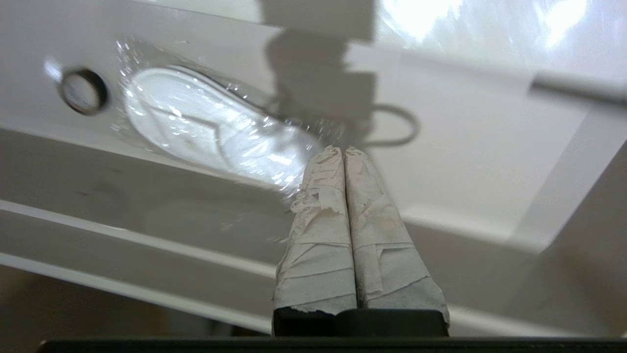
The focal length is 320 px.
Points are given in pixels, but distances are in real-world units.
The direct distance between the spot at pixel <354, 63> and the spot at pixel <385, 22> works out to 54mm.
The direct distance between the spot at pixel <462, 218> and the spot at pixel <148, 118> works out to 447mm.
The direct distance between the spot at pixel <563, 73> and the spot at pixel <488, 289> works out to 263mm.
